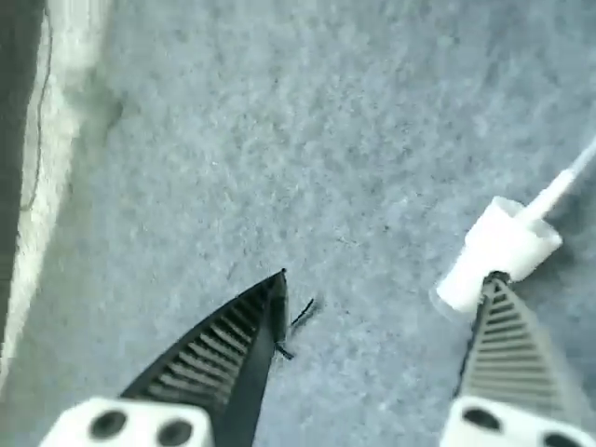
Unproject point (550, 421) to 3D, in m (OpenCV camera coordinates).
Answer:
(0.042, 0.033, 0.069)

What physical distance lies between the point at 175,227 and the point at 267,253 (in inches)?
2.41

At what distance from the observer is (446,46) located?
0.459 ft

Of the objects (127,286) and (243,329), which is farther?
(127,286)

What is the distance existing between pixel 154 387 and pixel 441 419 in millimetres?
130

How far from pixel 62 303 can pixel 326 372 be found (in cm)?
21.7

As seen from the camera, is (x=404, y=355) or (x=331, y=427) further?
(x=331, y=427)

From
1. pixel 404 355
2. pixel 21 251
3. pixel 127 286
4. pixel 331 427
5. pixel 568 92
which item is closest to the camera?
pixel 568 92

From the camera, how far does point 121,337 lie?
27.8cm

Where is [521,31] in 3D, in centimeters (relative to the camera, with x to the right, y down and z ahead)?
(6.8, -5.8, 12.8)

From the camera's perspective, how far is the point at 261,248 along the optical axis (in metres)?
0.20

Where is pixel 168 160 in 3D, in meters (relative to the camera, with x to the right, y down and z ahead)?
(-0.068, -0.033, 0.221)

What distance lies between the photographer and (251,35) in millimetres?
177

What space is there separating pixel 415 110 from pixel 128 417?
0.13m

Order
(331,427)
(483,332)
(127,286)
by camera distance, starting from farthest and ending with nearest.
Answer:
(127,286), (331,427), (483,332)

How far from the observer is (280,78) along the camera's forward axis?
6.89 inches

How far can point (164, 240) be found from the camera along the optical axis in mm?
236

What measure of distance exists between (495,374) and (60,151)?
0.28m

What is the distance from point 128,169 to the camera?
0.24 meters

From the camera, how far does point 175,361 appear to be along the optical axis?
3.67 inches

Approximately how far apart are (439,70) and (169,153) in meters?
0.14

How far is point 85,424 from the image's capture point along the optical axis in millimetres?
73

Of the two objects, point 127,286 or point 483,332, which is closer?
point 483,332
